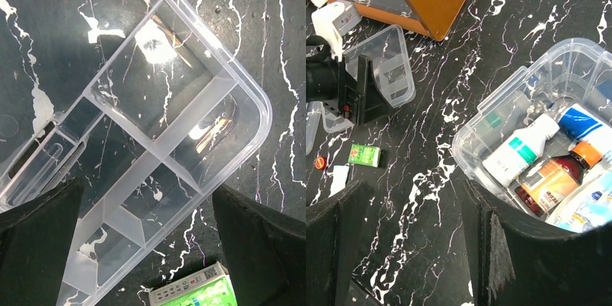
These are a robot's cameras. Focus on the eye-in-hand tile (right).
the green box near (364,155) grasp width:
3.6 centimeters.
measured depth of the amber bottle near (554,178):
28.4 centimeters.
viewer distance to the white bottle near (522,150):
30.7 centimeters.
